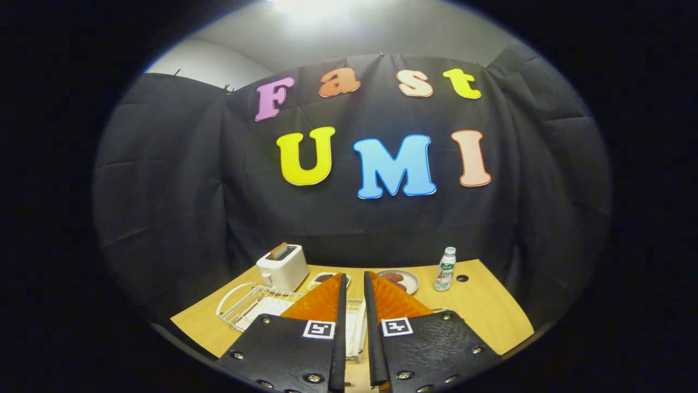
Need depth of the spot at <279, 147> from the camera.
About 81.7 cm from the camera.
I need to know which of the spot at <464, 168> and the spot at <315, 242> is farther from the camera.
The spot at <315, 242> is more distant.
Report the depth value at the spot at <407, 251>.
It's roughly 78.1 cm from the lens.
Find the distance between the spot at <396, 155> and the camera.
It's roughly 74.6 cm from the lens.
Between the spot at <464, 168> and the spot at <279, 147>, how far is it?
Approximately 90.6 cm.
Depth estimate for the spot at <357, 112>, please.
About 74.8 cm from the camera.
